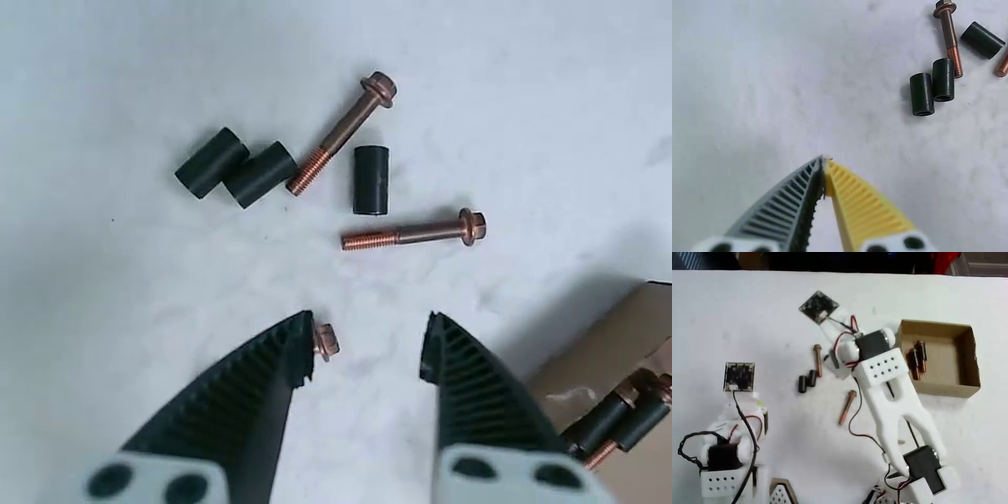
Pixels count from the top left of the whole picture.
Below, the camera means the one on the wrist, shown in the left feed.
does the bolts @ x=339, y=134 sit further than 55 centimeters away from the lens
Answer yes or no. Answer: No.
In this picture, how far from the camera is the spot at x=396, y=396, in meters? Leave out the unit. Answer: 0.252
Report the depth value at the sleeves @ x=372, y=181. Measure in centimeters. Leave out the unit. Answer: 23.0
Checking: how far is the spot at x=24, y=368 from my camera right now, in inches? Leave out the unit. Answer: 8.9
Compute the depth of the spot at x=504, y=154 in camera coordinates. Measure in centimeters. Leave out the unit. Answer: 25.3
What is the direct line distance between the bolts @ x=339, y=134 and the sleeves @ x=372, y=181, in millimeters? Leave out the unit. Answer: 29
